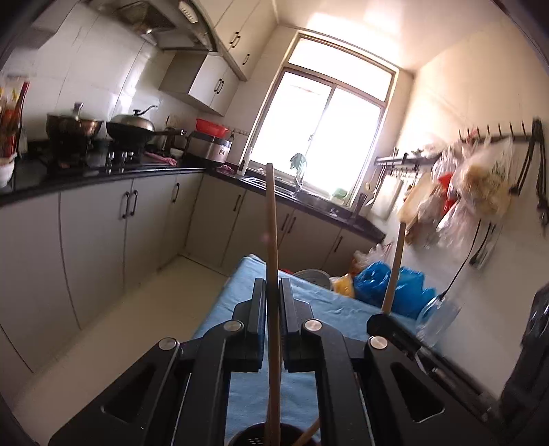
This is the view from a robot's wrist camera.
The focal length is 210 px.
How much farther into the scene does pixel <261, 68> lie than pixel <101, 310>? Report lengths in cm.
about 91 centimetres
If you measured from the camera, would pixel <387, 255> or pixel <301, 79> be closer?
pixel <387, 255>
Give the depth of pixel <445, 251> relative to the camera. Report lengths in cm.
about 74 centimetres
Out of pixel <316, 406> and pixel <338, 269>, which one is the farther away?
pixel <338, 269>
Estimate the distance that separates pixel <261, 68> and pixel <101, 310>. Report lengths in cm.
about 237 centimetres
